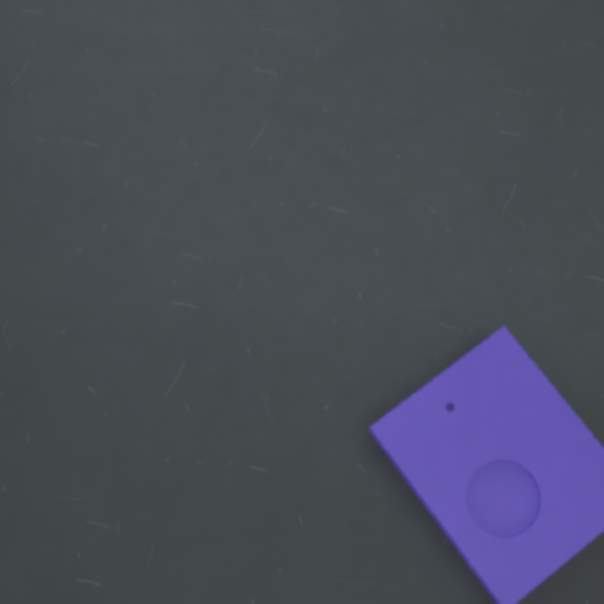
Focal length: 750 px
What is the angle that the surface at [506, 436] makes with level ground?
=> 0 degrees.
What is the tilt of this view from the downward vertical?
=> 15 degrees.
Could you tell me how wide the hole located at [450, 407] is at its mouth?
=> 0.5 cm.
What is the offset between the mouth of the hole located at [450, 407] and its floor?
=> 0.4 cm.
